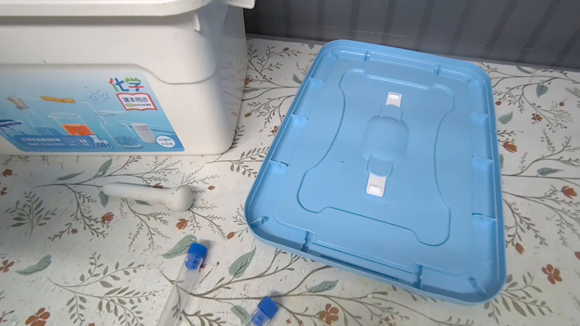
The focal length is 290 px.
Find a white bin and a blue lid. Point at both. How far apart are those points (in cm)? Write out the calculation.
White bin: at (82, 43), depth ~ 21.8 cm
Blue lid: at (377, 191), depth ~ 30.5 cm
Gap in the image plane ~ 26.4 cm
Depth gap = 30.5 - 21.8 = 8.7 cm
Total distance = sqrt(gap in the image plane**2 + depth gap**2) = sqrt(26.4**2 + 8.7**2) = 27.8 cm
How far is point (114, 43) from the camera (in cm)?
21.9
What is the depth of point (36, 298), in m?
0.251
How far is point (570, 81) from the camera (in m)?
0.425
